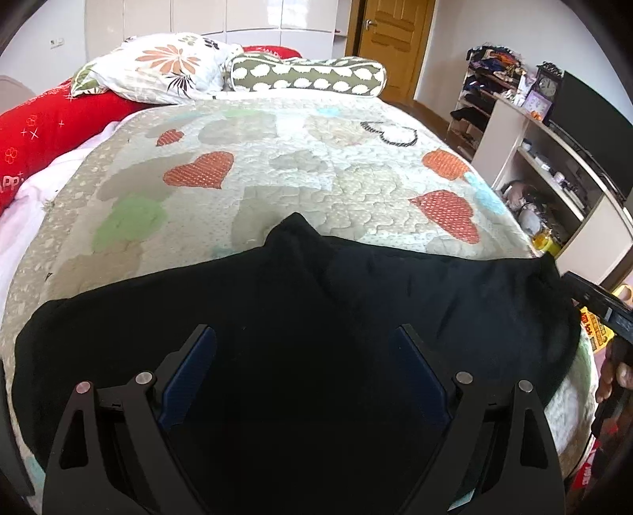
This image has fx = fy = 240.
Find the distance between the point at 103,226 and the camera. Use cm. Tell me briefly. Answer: The depth is 20.2 cm.
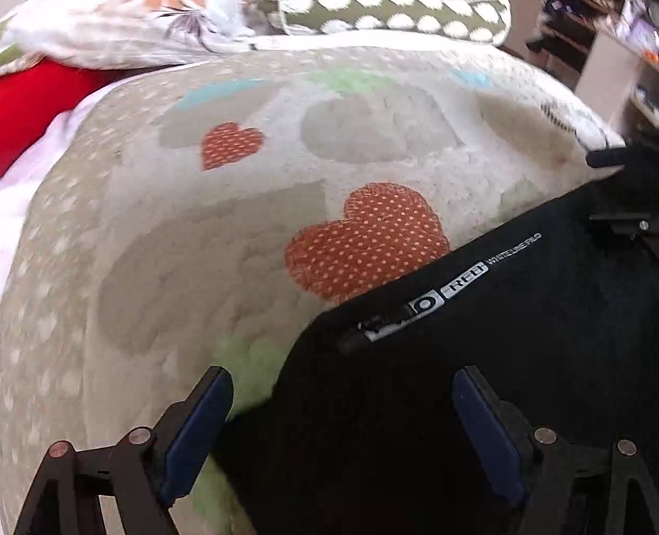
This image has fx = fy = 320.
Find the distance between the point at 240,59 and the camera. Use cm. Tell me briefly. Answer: The depth is 31.0 cm.
